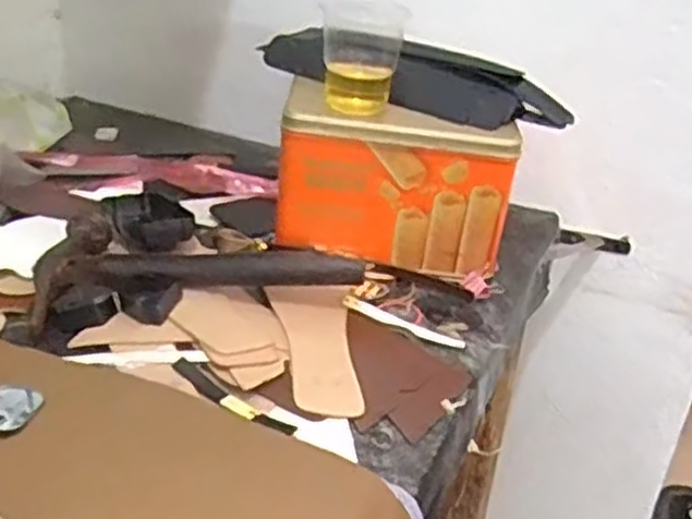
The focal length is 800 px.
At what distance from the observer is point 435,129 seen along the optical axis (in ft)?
1.998

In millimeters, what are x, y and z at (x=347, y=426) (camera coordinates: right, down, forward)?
(1, 101, 484)

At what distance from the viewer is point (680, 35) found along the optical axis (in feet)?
2.339

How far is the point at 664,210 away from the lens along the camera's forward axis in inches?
30.19

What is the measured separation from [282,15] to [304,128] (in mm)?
330

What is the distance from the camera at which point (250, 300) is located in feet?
1.908

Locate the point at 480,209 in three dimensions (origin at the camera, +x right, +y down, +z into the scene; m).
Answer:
(0.106, -0.039, 0.633)

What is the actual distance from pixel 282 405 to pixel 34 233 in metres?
0.271

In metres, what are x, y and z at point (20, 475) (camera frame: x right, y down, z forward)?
(-0.159, 0.106, 0.399)

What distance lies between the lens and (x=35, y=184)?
0.740m

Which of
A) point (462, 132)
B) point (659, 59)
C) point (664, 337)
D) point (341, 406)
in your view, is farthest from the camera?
point (664, 337)

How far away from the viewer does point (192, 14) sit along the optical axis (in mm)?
915

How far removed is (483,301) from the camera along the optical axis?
638 millimetres

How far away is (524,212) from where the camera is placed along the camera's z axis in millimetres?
792

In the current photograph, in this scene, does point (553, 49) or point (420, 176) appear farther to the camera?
point (553, 49)

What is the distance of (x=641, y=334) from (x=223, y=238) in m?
0.463

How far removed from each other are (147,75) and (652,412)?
69.2cm

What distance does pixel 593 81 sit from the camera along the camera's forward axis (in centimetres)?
74.9

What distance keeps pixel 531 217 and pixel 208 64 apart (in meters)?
0.409

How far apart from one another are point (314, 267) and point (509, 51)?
36.1 centimetres

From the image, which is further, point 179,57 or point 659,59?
point 179,57

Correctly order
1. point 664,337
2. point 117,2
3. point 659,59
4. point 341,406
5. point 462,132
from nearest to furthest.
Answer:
point 341,406 < point 462,132 < point 659,59 < point 664,337 < point 117,2

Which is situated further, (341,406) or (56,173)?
(56,173)
